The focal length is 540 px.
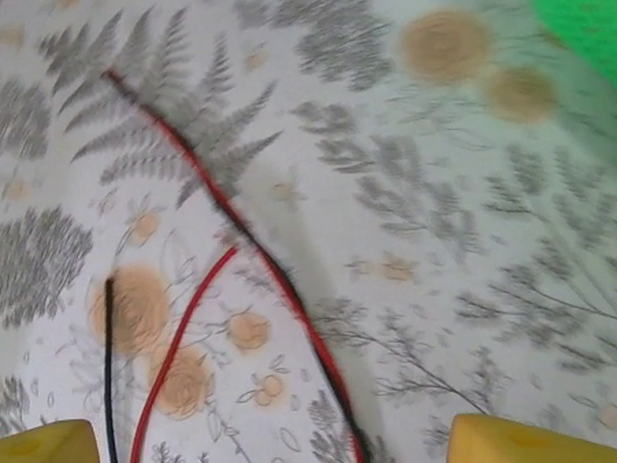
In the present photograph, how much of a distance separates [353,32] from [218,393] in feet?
0.607

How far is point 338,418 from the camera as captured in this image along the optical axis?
0.220 meters

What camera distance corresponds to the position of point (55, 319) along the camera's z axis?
248 mm

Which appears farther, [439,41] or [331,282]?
[439,41]

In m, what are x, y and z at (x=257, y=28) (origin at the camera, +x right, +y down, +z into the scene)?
(-0.027, -0.106, 0.278)

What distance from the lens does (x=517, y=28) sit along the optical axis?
0.847 feet

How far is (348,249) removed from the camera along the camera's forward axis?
23.9cm

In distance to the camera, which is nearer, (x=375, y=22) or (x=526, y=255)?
(x=526, y=255)

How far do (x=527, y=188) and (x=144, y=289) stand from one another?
0.582ft

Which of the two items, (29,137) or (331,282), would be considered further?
(29,137)

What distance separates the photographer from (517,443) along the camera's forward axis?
0.263 feet

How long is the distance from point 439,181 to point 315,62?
0.283 feet

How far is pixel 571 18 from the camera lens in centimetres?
22.2

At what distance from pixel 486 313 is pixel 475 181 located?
58 millimetres

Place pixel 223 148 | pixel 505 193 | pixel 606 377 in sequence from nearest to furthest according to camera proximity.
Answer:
pixel 606 377, pixel 505 193, pixel 223 148

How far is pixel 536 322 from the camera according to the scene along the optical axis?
22.1 centimetres

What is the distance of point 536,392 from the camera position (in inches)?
8.42

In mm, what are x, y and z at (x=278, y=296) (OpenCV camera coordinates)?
(-14, 29, 237)

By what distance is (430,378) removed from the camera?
0.722 feet

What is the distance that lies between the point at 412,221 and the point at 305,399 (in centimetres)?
8.9

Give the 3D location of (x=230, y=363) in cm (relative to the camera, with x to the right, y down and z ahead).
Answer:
(-3.4, 5.8, 23.2)

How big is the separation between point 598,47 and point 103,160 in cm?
22.9

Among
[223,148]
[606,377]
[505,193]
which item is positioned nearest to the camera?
[606,377]
